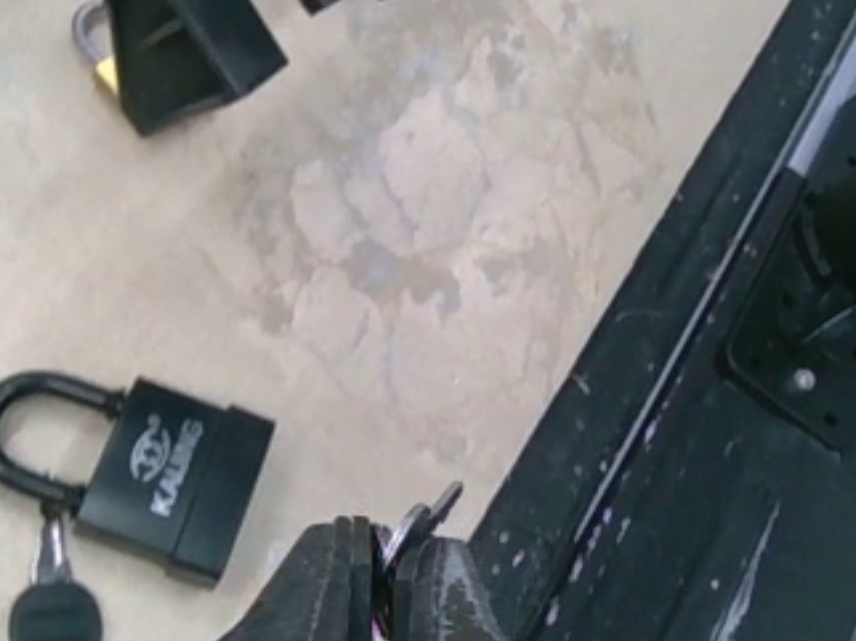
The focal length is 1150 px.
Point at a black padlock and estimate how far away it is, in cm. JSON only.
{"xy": [166, 496], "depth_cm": 34.8}
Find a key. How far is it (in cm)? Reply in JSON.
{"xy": [57, 629], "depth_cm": 33.9}
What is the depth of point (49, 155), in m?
0.405
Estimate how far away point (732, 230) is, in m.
0.523
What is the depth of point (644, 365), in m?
0.473
